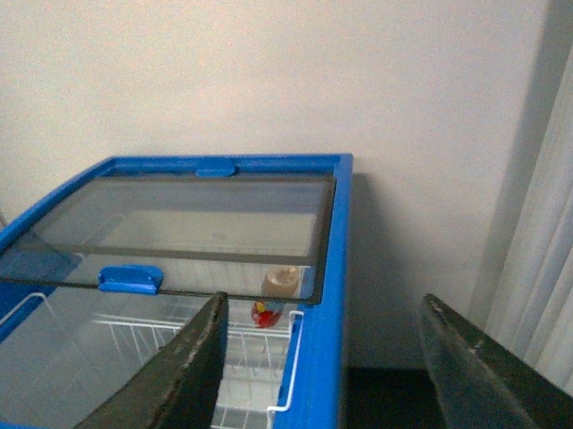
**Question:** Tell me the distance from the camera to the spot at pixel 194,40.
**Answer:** 650 millimetres

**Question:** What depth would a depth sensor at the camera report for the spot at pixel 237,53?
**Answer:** 654 millimetres

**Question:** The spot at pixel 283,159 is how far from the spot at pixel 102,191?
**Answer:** 348 millimetres

